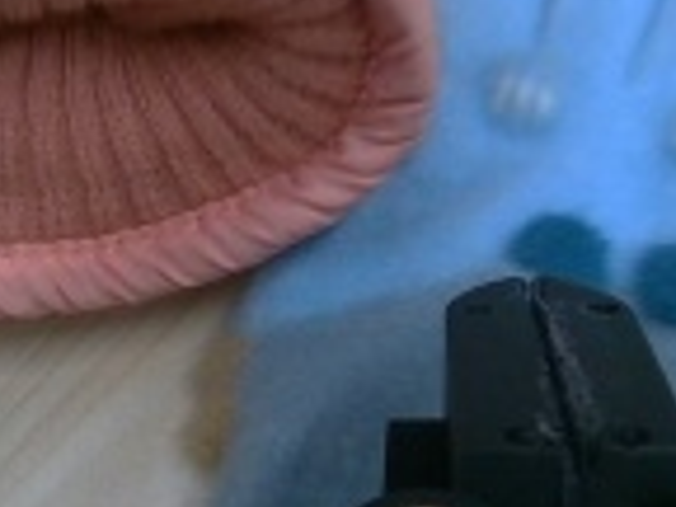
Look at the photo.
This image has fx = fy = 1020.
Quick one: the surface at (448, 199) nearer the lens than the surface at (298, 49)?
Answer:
No
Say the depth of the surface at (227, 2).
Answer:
It's 4.8 inches away.
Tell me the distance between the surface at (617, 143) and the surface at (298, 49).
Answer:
About 2.2 inches, straight-line.
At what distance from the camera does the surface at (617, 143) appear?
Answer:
I'd estimate 6.1 inches.
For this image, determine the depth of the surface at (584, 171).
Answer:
Roughly 6.0 inches.
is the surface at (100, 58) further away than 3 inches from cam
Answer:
Yes
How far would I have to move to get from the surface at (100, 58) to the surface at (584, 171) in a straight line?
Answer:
roughly 2.8 inches
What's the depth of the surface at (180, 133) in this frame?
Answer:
That's 5.2 inches.
